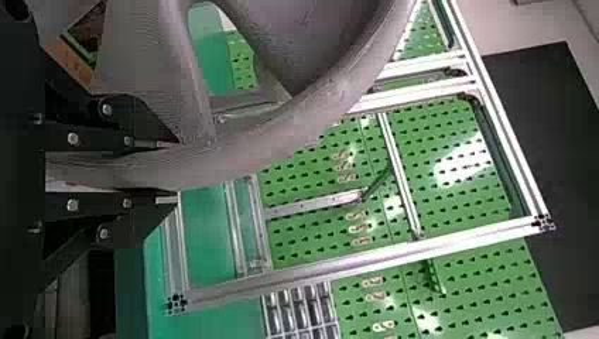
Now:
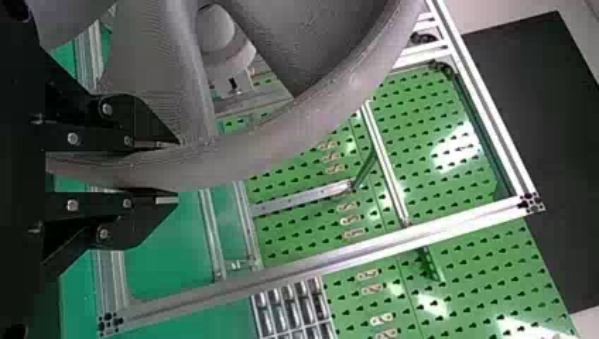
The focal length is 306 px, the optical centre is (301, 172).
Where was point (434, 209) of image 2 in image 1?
[439, 223]
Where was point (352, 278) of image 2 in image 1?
[357, 285]
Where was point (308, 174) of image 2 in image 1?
[320, 182]
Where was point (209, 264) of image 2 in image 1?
[233, 262]
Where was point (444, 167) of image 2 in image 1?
[450, 183]
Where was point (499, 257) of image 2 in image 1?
[498, 274]
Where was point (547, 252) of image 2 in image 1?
[546, 271]
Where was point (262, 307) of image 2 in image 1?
[271, 307]
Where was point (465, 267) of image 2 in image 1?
[465, 281]
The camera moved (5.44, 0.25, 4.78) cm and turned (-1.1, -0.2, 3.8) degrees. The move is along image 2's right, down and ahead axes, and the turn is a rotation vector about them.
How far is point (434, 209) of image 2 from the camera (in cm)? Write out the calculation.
In image 1: (439, 223)
Lens distortion: small
With the camera's turn undone = (439, 223) rotated by (1.1, 0.2, -3.8) degrees = (443, 208)
Parallax in x = 443 - 434 = 9 px, too small to triangulate
Estimated depth ~ 113.1 cm
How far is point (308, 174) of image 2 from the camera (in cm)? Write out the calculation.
In image 1: (320, 182)
Lens distortion: small
With the camera's turn undone = (320, 182) rotated by (1.1, 0.2, -3.8) degrees = (321, 175)
Parallax in x = 321 - 308 = 13 px
Pixels from centre = 321 - 301 = 20 px
Depth = (focal length * move right - pixels from centre * move ahead) / parallax = (306 * 5.44 - 20 * 4.78) / 13 = (1664.64 - 95.6) / 13 = 1569.04 / 13 = 120.7 cm
